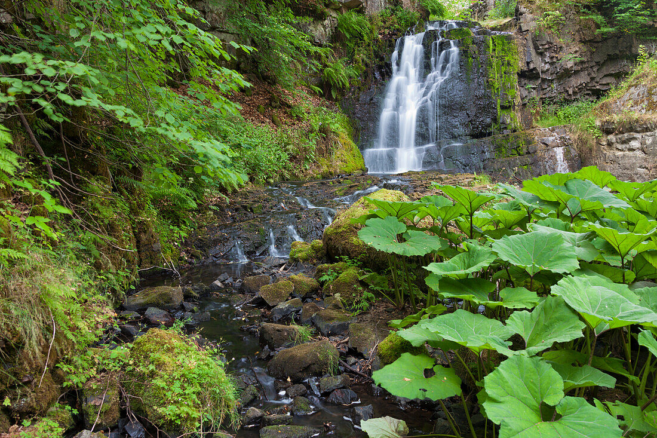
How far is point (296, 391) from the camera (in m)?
2.771
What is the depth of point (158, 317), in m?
3.893
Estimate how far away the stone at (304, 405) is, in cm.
259.8
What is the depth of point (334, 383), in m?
2.811
